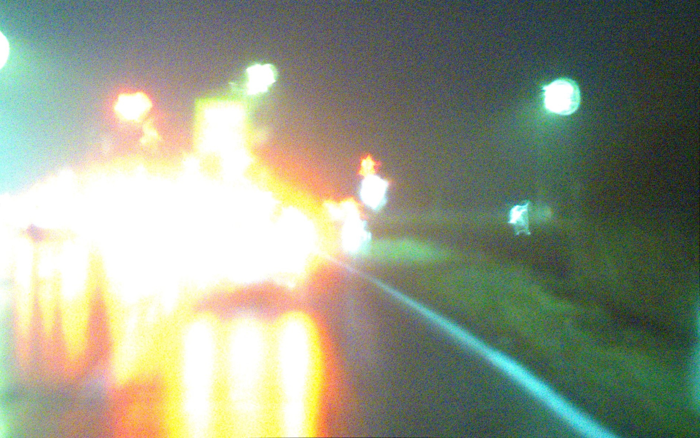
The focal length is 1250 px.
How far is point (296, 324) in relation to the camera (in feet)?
54.6

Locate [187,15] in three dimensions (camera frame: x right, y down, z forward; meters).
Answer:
(-8.54, -10.54, 66.76)

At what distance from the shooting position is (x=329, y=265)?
16581 millimetres

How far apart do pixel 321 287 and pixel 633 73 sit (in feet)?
26.5

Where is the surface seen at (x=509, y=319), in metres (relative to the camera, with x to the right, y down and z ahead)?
(2.03, 1.31, 15.71)

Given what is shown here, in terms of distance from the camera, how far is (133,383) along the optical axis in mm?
9785

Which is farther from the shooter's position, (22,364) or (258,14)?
(258,14)

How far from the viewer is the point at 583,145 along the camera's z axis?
2181 cm

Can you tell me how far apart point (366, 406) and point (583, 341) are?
493 centimetres

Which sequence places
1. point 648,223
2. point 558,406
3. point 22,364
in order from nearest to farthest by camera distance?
point 558,406 → point 22,364 → point 648,223

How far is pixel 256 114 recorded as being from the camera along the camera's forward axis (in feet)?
223

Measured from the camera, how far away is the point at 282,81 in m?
67.7

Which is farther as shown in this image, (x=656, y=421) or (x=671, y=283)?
(x=671, y=283)

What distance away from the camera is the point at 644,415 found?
865 cm

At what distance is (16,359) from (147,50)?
57.1m

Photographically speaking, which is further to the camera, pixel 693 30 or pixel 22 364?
pixel 693 30

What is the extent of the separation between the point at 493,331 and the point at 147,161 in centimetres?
5411

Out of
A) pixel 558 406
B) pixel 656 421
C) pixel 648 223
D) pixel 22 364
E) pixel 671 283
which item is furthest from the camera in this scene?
pixel 648 223

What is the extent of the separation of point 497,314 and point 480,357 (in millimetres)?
4253

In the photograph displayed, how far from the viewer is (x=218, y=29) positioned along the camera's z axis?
2645 inches

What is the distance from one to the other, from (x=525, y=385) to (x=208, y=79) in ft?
192

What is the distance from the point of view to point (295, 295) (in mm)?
16749

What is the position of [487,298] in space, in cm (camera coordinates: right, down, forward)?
(209, 125, 1872)
